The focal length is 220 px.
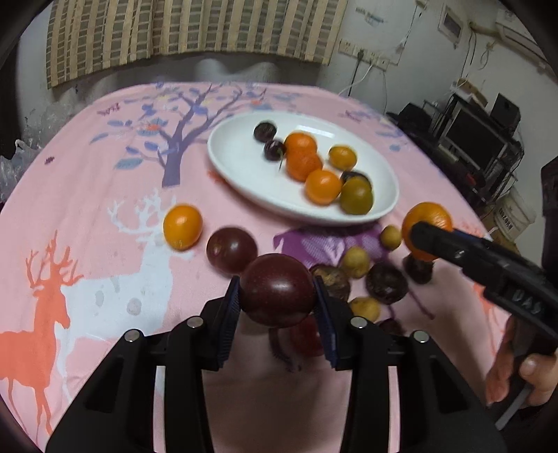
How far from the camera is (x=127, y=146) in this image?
254 mm

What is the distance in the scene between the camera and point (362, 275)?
179 millimetres

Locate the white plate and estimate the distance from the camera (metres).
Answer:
(244, 174), 0.244 metres

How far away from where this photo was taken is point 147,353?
6.3cm

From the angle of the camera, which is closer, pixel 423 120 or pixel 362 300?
pixel 362 300

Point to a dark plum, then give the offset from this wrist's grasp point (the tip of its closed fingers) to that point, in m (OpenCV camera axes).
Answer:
(278,290), offset (0.001, -0.006, -0.031)

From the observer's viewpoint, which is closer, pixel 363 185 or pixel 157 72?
pixel 363 185

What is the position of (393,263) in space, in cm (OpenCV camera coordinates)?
(12.8, 3.7, 20.7)

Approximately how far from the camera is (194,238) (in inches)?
6.68

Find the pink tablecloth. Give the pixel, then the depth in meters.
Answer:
(105, 195), 0.188 meters

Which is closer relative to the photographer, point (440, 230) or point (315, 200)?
point (440, 230)

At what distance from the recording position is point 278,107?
1.387ft

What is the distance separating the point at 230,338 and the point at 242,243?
77mm

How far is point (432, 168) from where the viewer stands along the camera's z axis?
0.384 metres

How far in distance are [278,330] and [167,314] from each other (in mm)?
84

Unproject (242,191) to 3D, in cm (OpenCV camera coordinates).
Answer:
(-3.1, -3.5, 19.4)

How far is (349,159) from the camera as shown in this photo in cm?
27.3

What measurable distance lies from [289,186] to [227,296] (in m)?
0.174

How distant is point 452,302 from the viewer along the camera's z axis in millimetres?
181

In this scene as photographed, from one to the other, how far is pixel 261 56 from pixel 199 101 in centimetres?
67.2
